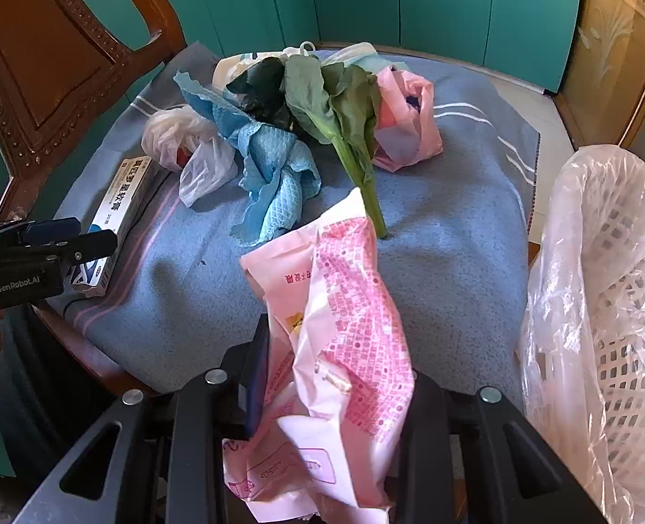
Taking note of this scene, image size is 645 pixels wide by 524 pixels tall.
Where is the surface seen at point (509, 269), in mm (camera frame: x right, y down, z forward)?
(105, 5, 136)

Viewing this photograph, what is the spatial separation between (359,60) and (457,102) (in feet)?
0.311

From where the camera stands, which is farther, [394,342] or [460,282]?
[460,282]

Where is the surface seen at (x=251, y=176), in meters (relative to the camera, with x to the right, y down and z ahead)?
(-0.046, -0.055, 0.175)

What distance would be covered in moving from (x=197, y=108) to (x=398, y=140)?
13.8 centimetres

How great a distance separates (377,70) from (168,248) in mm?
220

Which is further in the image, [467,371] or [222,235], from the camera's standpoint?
[222,235]

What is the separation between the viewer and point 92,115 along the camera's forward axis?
0.210m

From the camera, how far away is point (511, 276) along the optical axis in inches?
5.29

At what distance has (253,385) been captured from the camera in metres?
0.079

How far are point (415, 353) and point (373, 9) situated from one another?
4.889ft

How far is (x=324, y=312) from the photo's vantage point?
0.285 feet

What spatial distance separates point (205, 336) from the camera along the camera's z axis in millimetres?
149

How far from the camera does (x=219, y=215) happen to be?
19.3 centimetres

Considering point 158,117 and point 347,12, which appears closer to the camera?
point 158,117

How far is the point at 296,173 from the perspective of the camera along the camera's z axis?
0.180 m

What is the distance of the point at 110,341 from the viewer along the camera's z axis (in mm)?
141

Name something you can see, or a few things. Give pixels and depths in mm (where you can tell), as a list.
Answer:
- pink wrapper [340, 342]: 83 mm
- lined basket [609, 301]
